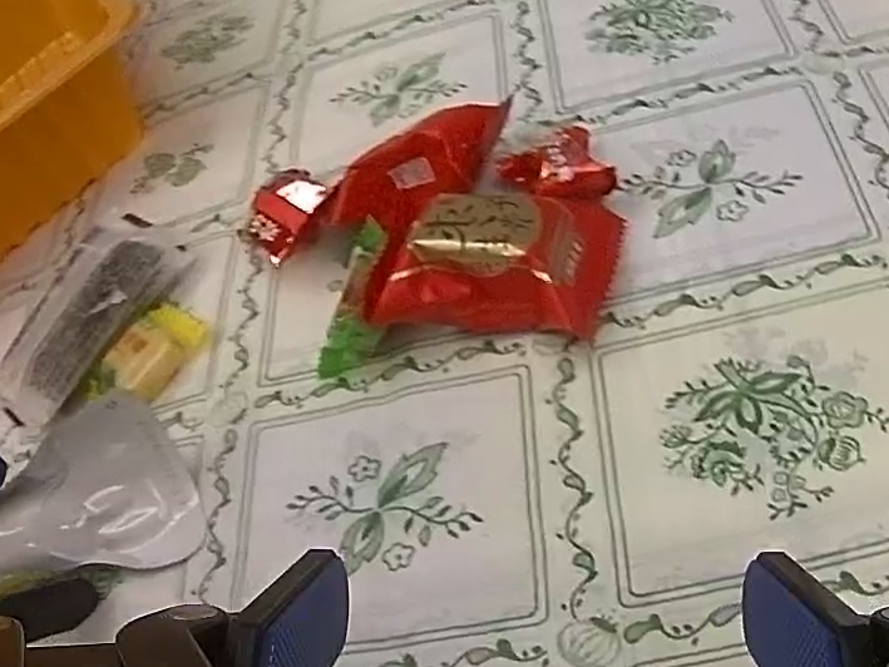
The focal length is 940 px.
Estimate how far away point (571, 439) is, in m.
0.234
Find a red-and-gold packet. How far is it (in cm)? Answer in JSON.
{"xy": [474, 261], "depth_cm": 24.1}
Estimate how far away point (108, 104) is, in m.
0.347
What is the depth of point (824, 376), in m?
0.224
